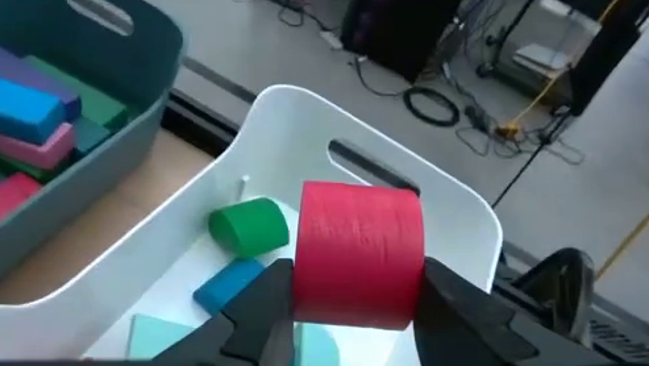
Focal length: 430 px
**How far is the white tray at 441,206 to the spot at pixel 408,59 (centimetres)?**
Roughly 214.0 centimetres in a straight line.

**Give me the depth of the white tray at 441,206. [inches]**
Roughly 9.1 inches.

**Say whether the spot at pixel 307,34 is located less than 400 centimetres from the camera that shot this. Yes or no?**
Yes

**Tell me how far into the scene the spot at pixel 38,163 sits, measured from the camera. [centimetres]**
It's roughly 20.9 centimetres from the lens.

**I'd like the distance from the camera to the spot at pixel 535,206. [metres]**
I'd say 1.917 metres.

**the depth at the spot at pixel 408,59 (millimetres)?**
It's 2238 millimetres away.

